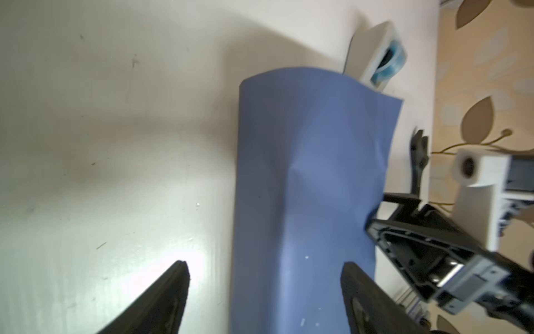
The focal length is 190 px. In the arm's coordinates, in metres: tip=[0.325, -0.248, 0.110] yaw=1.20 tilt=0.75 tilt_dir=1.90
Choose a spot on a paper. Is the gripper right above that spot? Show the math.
Paper: pixel (312, 173)
Spot straight below the gripper: (203, 224)
Error right in the picture: about 0.052 m
Error up in the picture: about 0.045 m
Picture right, in the arm's axes = (cos(yaw), sin(yaw)) = (cos(1.20), sin(1.20)) = (0.362, 0.932)
Picture up, in the arm's axes = (-sin(yaw), cos(yaw)) = (-0.932, 0.362)
Move = error right * picture right + error up * picture up = 0.052 * (0.362, 0.932) + 0.045 * (-0.932, 0.362) = (-0.023, 0.065) m
Goal = tip + move = (0.325, -0.248) + (-0.023, 0.065) = (0.302, -0.183) m
Length of the move = sqrt((-0.023)^2 + 0.065^2) = 0.069 m
Lined up (within 0.02 m)? 0.069 >= 0.02, so no
